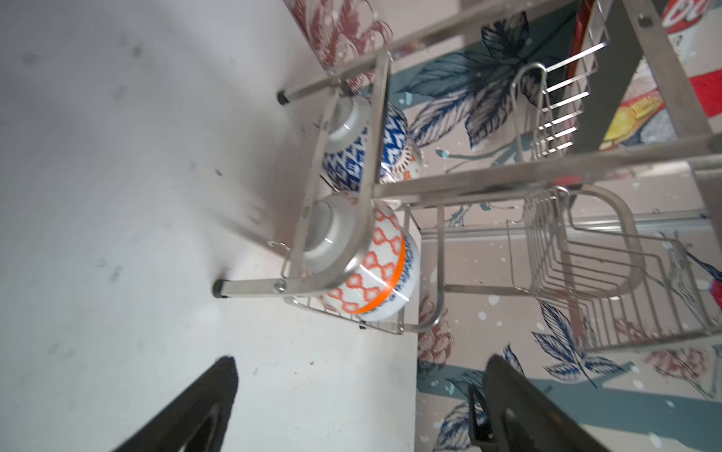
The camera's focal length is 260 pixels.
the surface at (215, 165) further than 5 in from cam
yes
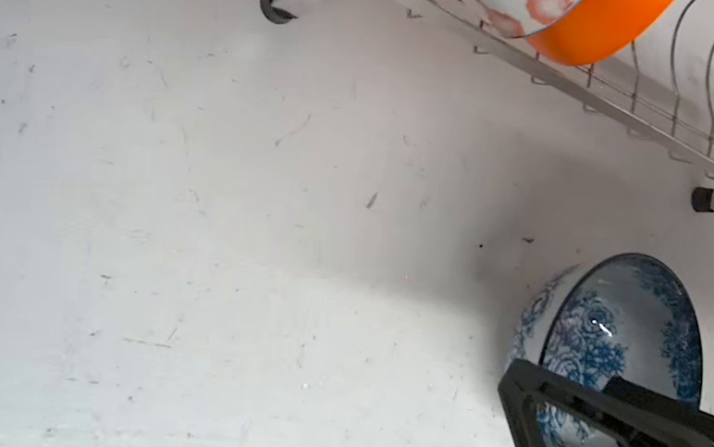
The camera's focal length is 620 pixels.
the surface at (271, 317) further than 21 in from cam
no
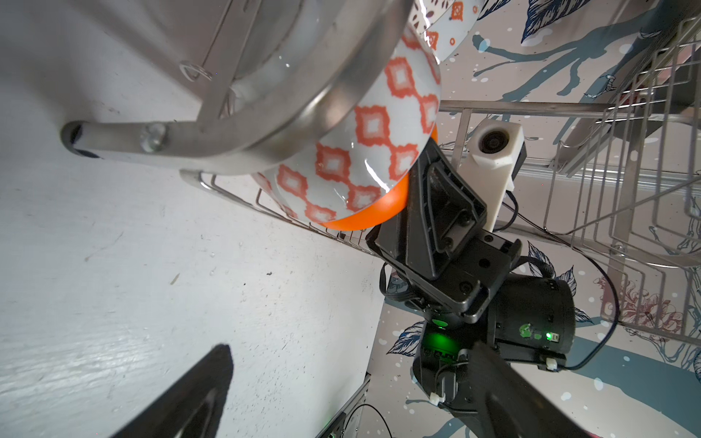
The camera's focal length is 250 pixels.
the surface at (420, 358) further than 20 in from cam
no
